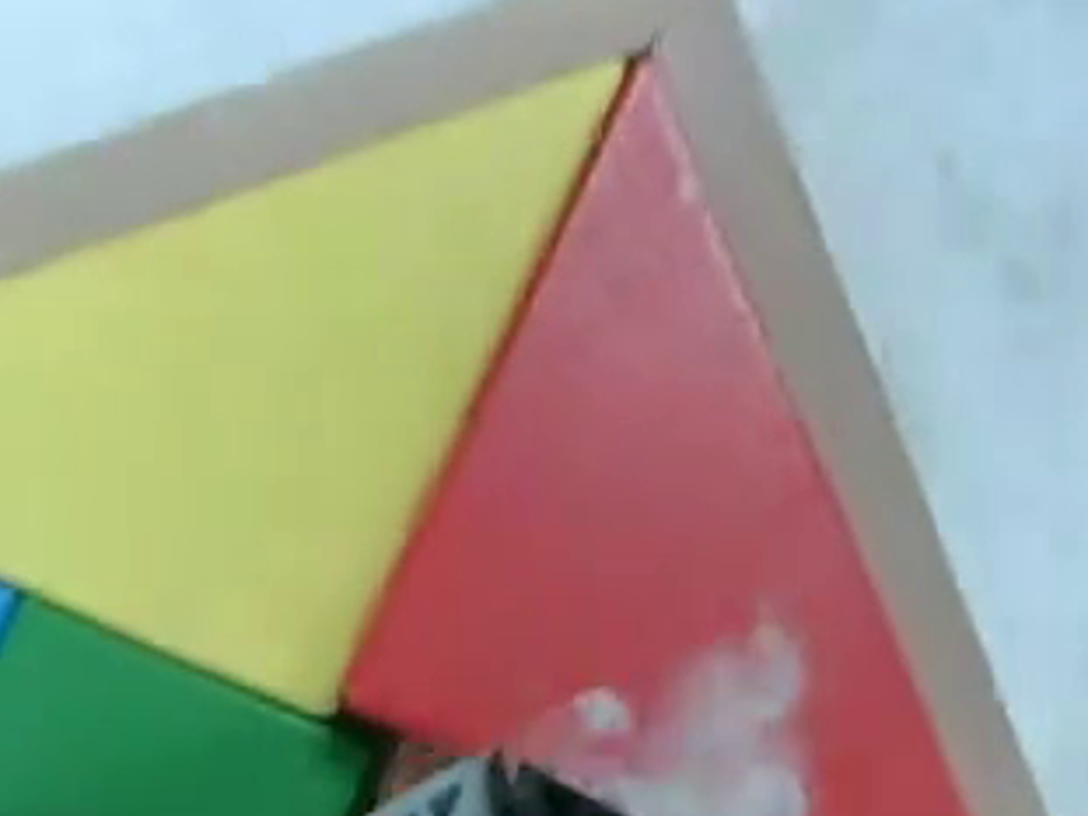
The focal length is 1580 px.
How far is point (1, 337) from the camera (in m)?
0.150
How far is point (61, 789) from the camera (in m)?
0.148
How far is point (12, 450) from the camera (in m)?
0.150
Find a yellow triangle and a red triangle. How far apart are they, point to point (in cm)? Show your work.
Yellow triangle: at (176, 429), depth ≈ 15.1 cm
Red triangle: at (627, 600), depth ≈ 15.3 cm
Offset in the image plane ≈ 4.6 cm
Depth offset = 15.3 - 15.1 = 0.2 cm
Distance = √(offset in the image plane² + depth offset²) = √(4.6² + 0.2²) = 4.6 cm
